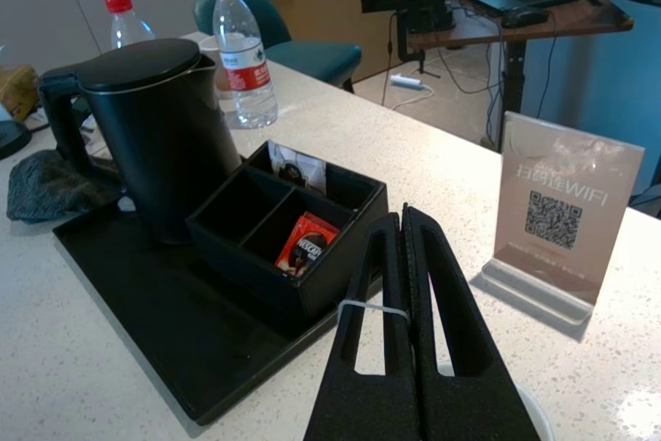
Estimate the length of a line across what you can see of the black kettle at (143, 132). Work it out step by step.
Physical span ≈ 21.3 cm
Edges: (117, 49), (179, 243)
Span in the image = √((179 − 117)² + (243 − 49)²) = 204 px
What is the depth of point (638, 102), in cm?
141.2
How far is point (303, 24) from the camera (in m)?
2.495
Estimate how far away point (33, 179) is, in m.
0.600
